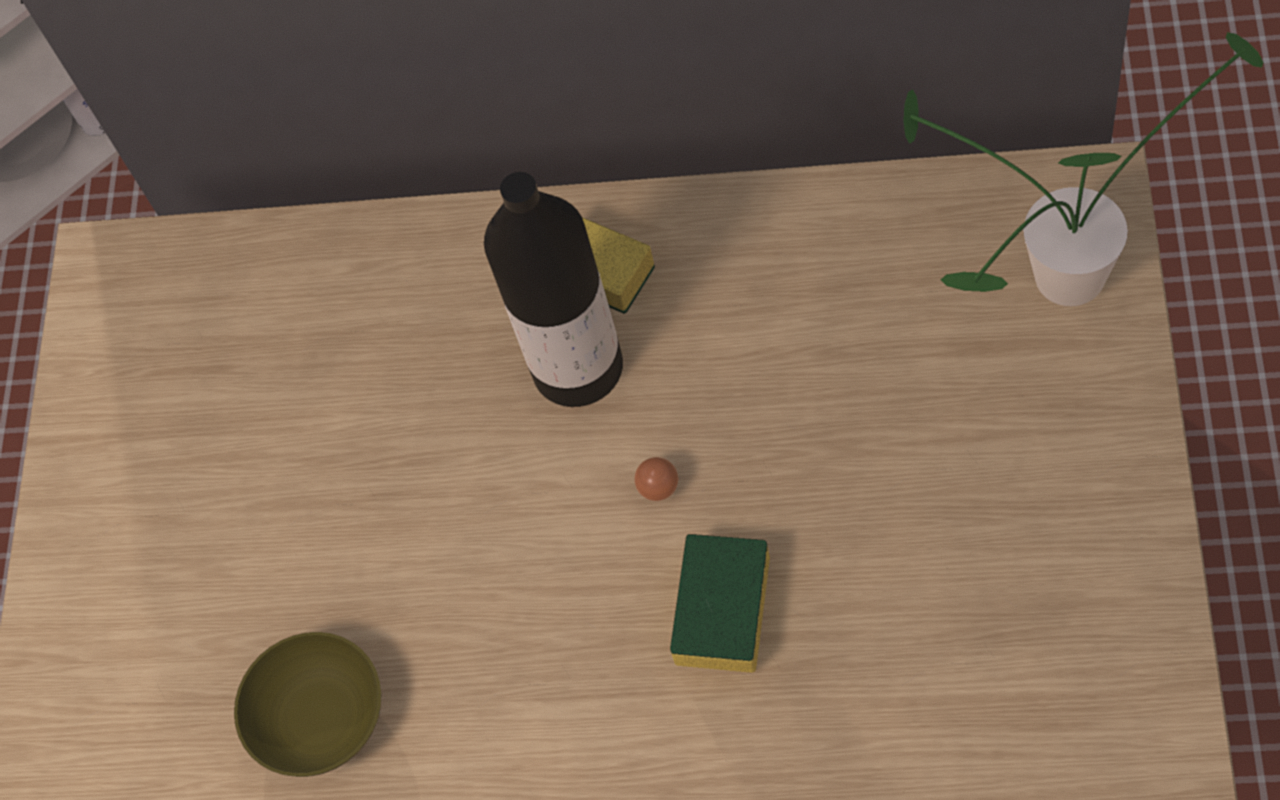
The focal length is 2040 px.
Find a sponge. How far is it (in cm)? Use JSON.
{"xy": [720, 603], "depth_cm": 176.3}
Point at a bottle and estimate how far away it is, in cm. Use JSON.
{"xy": [553, 293], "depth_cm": 172.4}
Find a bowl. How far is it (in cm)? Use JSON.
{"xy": [307, 704], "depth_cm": 180.5}
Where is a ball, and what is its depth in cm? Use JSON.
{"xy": [656, 479], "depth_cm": 182.3}
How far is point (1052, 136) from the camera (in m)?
2.276
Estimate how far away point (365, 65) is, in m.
2.151
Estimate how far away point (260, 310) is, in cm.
200.3
